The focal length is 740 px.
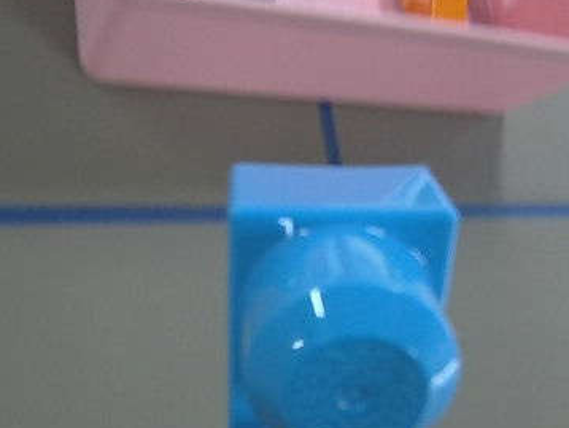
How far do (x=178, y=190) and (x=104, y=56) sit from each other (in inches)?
3.12

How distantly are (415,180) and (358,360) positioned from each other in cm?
3.6

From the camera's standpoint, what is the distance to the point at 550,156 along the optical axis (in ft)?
1.802

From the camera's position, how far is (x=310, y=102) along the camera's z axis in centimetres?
46.2

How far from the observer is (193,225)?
402mm

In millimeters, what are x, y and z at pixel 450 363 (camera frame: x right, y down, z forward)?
(21, 19, 95)

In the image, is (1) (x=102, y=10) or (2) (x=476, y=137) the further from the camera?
(2) (x=476, y=137)

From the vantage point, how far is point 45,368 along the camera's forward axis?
0.345m

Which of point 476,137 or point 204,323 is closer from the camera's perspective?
point 204,323

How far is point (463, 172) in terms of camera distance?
0.505 m

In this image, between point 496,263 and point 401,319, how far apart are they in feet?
1.399

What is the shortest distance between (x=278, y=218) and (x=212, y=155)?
0.320 m

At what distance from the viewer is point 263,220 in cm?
10.4

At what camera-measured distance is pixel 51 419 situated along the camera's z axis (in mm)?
339

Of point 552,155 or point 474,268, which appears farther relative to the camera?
point 552,155

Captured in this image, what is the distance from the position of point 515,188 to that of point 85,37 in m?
0.308

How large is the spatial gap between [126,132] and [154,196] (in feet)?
0.123

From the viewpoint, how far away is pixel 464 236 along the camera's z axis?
19.27 inches

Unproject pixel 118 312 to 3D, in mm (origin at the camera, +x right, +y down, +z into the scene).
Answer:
(-84, 50, 369)

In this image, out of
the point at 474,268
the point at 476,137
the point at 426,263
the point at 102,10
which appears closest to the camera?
the point at 426,263

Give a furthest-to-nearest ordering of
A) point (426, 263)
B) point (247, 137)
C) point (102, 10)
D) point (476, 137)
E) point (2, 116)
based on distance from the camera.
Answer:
point (476, 137), point (247, 137), point (2, 116), point (102, 10), point (426, 263)

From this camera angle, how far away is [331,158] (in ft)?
1.506

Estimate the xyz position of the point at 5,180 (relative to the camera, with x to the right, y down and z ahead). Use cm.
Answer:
(-13.8, -1.7, 36.2)
